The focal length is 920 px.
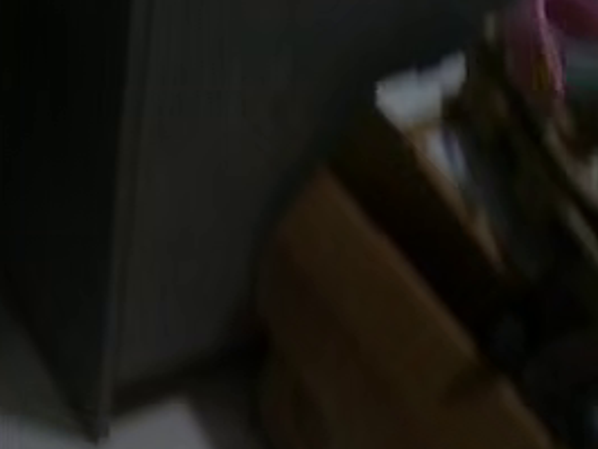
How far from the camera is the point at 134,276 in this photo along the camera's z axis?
2.874 ft

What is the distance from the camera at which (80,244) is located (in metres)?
0.906

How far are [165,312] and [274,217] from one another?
147 millimetres

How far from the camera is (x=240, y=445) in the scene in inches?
41.28

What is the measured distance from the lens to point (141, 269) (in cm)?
87.7

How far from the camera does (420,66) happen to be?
0.943 m

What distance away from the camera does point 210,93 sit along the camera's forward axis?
80.5 centimetres

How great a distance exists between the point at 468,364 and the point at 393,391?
8.4cm

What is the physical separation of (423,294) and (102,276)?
311 mm

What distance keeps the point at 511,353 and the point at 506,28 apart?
267 millimetres

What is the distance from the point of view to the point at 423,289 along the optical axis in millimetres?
780

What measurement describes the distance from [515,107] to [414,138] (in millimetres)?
91

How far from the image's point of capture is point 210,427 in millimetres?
1062

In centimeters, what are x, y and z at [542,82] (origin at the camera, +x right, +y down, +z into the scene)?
(18.8, -10.8, 74.2)

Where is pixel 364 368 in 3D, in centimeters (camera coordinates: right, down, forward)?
(5.9, 13.0, 82.6)

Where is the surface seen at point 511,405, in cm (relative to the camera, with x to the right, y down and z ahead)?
(16.1, 13.7, 69.7)

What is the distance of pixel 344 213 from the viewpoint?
0.857 meters

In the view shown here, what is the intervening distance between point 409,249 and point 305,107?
165 millimetres
